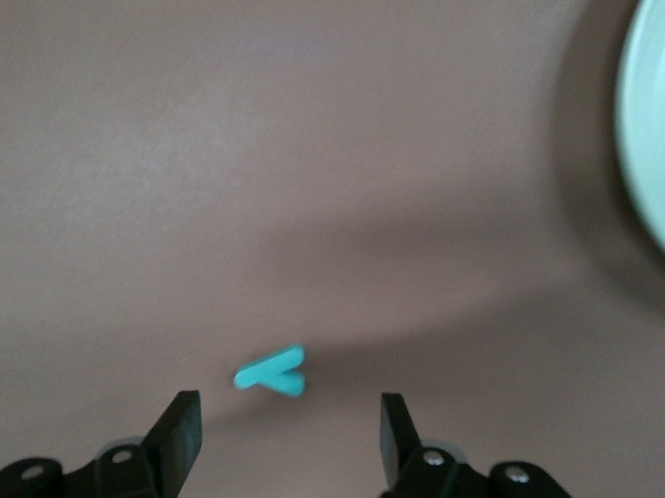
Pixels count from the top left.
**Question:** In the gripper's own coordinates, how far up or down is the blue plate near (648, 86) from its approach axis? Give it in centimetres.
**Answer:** Up: 12.7 centimetres

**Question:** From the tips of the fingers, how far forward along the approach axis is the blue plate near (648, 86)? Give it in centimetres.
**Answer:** 3.1 centimetres

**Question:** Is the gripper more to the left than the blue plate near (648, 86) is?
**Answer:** Yes

